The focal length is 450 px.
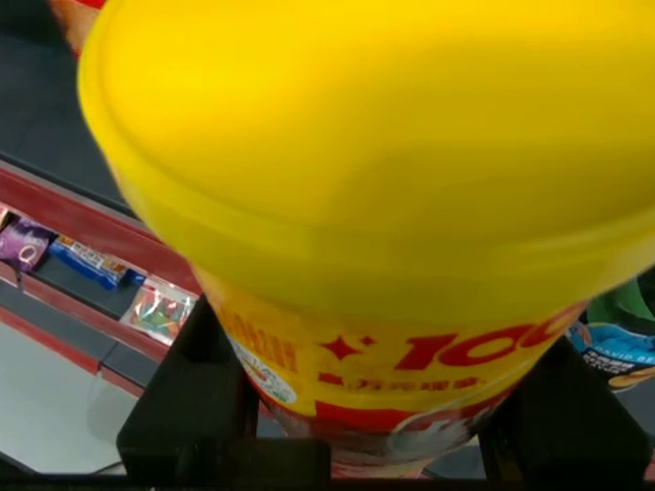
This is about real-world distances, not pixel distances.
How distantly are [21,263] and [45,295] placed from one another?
0.071 metres

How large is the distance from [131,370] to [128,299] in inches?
17.18

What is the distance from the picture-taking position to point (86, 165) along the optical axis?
0.367 metres

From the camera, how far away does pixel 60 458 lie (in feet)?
3.537

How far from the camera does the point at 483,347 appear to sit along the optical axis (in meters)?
0.051

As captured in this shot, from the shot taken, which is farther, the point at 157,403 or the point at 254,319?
the point at 157,403

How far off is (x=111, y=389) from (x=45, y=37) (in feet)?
3.006

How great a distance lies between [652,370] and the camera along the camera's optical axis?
0.232 m

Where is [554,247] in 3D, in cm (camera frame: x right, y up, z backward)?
(2.1, 0.0, -4.1)

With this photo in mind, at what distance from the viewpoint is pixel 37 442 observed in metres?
1.096

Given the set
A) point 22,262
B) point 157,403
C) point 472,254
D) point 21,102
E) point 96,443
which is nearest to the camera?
point 472,254

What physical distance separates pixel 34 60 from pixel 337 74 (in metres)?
0.534

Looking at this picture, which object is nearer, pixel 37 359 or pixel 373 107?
pixel 373 107

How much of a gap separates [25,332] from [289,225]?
1.420 m

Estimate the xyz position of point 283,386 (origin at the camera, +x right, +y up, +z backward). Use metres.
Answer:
(-0.007, -0.022, -0.069)

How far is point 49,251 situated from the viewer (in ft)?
2.608

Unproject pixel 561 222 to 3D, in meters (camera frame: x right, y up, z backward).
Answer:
(0.022, 0.002, -0.042)

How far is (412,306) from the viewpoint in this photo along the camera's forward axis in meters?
0.042

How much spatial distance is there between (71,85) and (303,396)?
473mm

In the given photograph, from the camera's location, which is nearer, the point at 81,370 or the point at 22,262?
the point at 22,262

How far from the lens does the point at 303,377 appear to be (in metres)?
0.062

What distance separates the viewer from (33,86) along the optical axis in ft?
1.410

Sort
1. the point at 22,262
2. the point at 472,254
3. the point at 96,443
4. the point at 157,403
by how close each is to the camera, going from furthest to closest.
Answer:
1. the point at 96,443
2. the point at 22,262
3. the point at 157,403
4. the point at 472,254
